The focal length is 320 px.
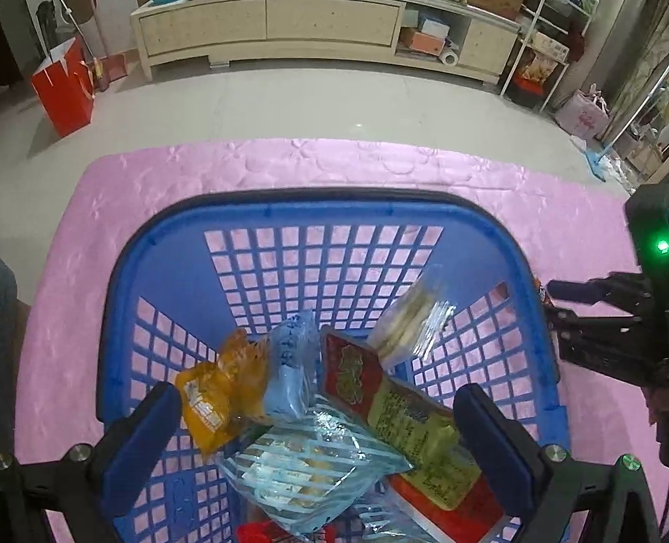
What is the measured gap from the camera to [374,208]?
13.0cm

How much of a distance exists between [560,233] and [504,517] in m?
0.326

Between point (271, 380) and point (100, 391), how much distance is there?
0.085 m

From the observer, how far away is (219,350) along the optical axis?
197 mm

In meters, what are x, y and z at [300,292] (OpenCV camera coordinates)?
(-0.019, 0.012, 0.179)

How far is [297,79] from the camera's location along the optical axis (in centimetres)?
110.6

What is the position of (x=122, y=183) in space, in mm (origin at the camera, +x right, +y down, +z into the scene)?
(-218, -96, 273)

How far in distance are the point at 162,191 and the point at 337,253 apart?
216mm

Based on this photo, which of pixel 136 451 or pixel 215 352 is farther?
pixel 215 352

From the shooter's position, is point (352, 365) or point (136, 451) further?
point (352, 365)

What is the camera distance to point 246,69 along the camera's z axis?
44.31 inches

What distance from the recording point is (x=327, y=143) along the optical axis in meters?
0.321

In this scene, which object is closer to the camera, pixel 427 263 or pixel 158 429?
pixel 158 429

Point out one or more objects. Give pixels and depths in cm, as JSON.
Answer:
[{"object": "blue basket", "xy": [321, 211], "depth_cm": 12.8}]

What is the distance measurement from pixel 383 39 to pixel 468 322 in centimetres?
137.7

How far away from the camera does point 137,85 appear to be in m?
1.067

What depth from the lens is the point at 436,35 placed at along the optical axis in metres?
1.071

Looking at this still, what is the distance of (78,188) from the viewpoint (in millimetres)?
266
